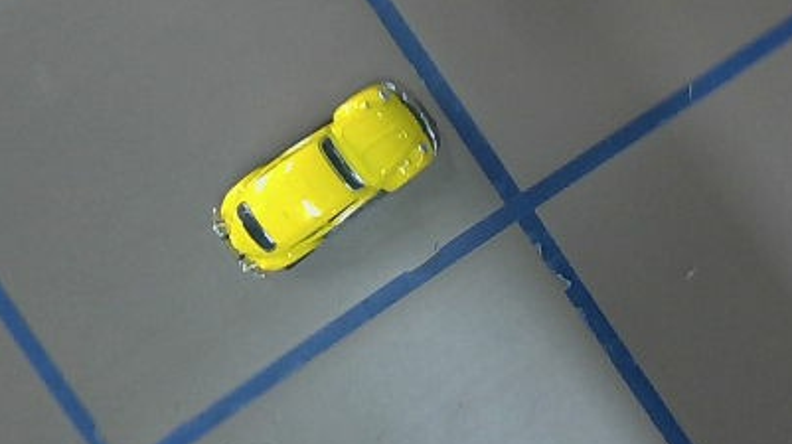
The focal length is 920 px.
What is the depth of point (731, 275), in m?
0.448
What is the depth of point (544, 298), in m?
0.451
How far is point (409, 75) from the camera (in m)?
0.448
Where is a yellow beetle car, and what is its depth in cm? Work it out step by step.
Pixel: (378, 145)
Endpoints: (229, 248), (421, 109)
Span in pixels = sqrt((421 - 229)^2 + (248 - 109)^2) = 237 px
Real span ≈ 11.1 cm
Depth = focal length * real span / span in pixels = 920 * 11.1 / 237 = 43.1 cm
